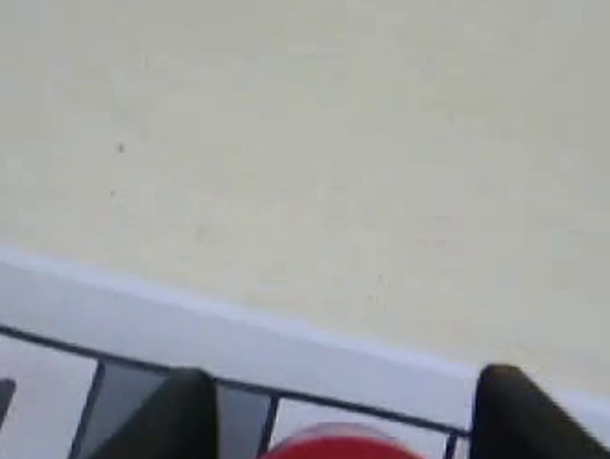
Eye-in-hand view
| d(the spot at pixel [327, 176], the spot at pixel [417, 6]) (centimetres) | 5.7 |
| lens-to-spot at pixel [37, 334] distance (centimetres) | 23.7 |
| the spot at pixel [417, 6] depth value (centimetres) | 25.8 |
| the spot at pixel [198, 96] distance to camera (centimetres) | 25.2 |
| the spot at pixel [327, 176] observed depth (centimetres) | 24.6 |
